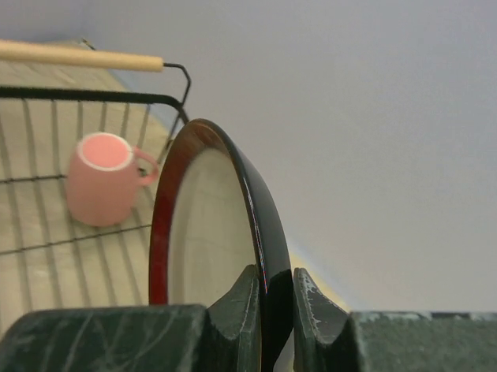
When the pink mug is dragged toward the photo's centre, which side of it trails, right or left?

Left

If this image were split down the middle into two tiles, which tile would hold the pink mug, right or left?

Left

